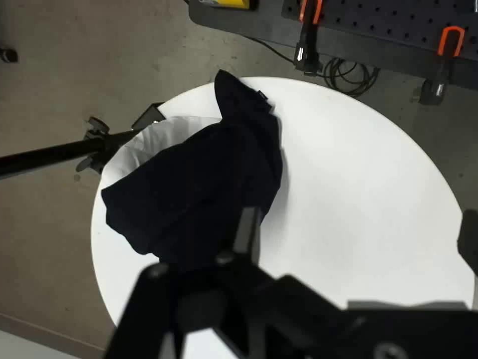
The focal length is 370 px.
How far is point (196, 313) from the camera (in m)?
0.111
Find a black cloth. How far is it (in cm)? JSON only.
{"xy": [175, 203], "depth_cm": 57.1}
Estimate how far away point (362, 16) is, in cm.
63.7
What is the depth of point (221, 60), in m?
1.532
